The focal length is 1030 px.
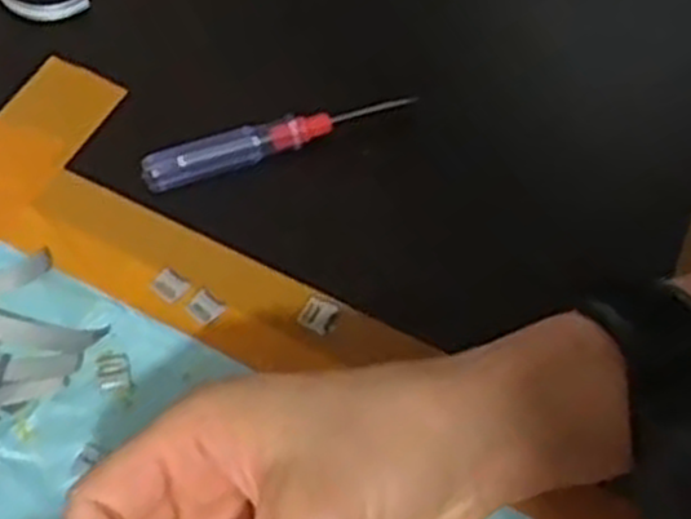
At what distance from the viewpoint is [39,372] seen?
1.265 ft

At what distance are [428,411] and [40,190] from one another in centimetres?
20.4

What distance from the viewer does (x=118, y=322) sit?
39.6 centimetres

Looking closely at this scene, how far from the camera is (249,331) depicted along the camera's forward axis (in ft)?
1.31

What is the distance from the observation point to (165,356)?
0.39 m

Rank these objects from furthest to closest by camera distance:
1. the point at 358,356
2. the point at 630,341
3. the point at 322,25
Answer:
1. the point at 322,25
2. the point at 358,356
3. the point at 630,341

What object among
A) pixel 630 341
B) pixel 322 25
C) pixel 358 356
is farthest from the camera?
pixel 322 25

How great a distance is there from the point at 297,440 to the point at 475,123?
0.48m

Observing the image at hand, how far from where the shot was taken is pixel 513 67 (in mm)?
702

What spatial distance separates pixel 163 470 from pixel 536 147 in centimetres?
47.2

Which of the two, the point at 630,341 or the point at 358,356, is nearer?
the point at 630,341

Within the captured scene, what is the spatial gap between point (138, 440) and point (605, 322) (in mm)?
150

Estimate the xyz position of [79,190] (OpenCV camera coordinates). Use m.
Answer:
(-0.112, -0.029, 0.426)

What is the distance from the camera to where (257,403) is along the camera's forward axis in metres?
0.31

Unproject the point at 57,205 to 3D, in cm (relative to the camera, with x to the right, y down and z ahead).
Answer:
(-11.9, -2.2, 42.2)

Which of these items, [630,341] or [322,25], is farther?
[322,25]

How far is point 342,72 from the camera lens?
2.544 feet

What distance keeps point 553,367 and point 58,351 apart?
181 mm

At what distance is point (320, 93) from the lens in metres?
0.79

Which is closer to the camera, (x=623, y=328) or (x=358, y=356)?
(x=623, y=328)

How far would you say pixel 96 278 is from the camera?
408mm

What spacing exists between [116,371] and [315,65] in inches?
17.40

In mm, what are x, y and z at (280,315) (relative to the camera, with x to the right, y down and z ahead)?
(-25, 21, 403)
